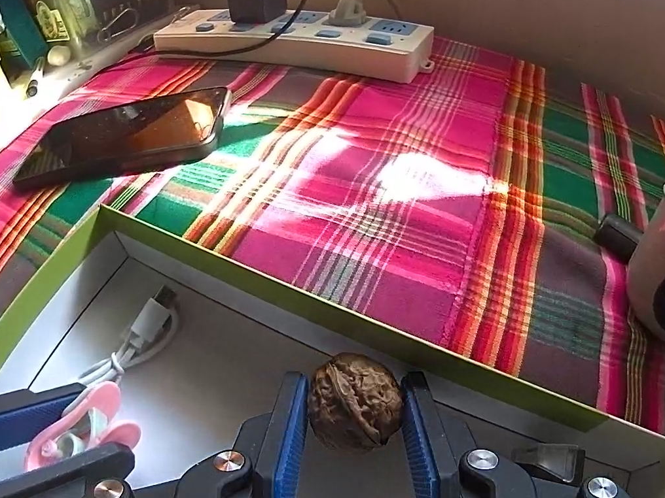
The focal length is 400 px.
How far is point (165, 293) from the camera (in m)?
0.140
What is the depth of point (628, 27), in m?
0.247
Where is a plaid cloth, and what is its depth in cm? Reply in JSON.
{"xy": [386, 185], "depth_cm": 19.7}
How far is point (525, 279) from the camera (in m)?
0.167
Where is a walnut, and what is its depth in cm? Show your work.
Position in the image: (357, 402)
Opposite edges: (355, 353), (355, 451)
Size in pixels = 451 - 353 = 98 px
True size ≈ 2.8 cm
Depth = focal length × true size / size in pixels = 400 × 2.8 / 98 = 11.4 cm
